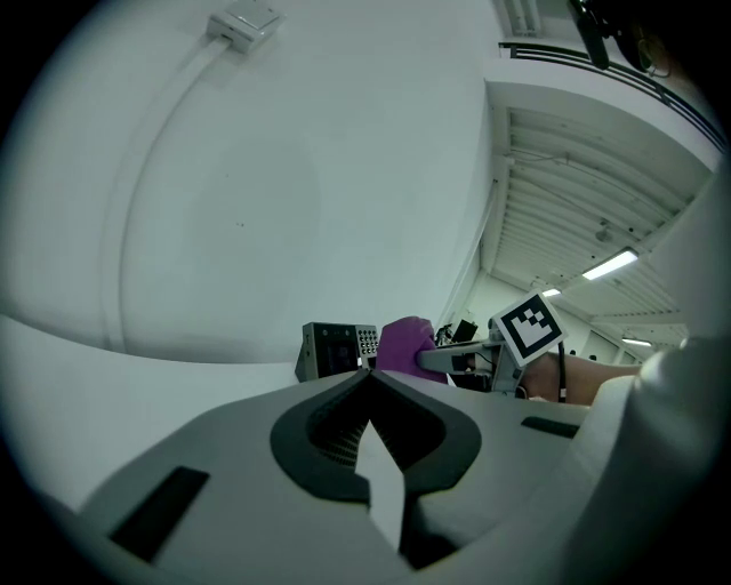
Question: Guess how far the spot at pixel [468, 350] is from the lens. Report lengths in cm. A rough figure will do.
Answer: 19 centimetres

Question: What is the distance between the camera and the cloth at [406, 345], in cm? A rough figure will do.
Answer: 25 centimetres

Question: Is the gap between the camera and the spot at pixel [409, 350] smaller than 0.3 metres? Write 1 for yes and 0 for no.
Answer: 1

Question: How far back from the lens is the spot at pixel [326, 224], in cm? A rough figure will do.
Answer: 34 centimetres

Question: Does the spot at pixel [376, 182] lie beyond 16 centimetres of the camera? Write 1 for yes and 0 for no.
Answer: 1

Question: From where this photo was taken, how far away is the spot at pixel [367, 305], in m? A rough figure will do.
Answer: 0.59 metres

